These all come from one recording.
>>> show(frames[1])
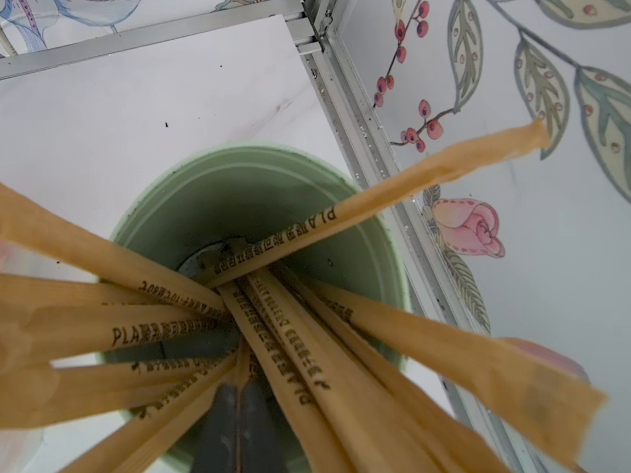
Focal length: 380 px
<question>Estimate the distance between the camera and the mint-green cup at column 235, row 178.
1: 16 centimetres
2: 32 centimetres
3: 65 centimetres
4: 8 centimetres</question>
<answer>1: 16 centimetres</answer>
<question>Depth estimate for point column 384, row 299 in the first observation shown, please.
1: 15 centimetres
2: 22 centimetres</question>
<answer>1: 15 centimetres</answer>
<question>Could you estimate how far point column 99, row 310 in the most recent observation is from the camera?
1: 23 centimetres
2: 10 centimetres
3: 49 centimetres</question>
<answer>2: 10 centimetres</answer>
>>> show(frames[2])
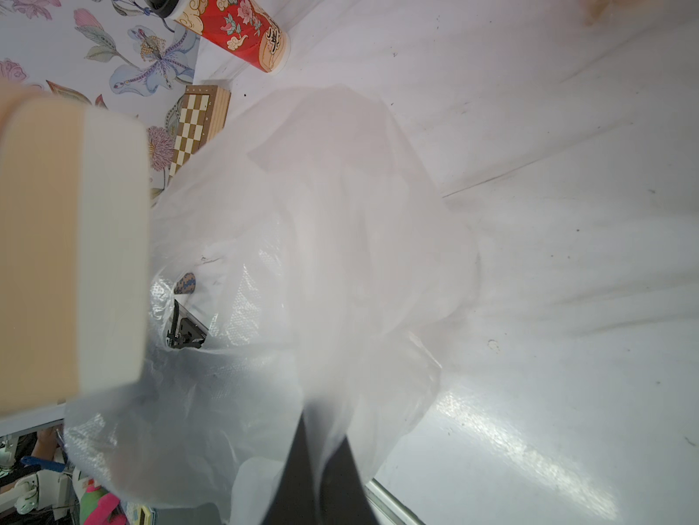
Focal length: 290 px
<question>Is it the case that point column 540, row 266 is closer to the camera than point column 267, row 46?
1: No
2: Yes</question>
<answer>2: Yes</answer>
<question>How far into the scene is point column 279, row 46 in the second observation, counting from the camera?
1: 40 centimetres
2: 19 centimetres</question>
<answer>1: 40 centimetres</answer>
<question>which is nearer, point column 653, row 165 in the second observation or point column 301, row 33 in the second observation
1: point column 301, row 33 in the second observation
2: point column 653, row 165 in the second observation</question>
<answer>2: point column 653, row 165 in the second observation</answer>
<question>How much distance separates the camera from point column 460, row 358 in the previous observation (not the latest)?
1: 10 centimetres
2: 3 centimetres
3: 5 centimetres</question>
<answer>1: 10 centimetres</answer>
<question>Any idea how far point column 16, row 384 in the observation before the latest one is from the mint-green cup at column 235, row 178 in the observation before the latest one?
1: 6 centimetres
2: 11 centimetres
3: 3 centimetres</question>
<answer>2: 11 centimetres</answer>
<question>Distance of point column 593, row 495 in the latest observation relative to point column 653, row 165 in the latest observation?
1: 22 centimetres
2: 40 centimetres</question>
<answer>1: 22 centimetres</answer>
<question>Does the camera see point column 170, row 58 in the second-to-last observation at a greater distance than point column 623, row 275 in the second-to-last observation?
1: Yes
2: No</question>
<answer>1: Yes</answer>
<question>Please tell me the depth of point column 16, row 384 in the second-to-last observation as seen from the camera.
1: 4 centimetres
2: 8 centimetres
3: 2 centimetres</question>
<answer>2: 8 centimetres</answer>
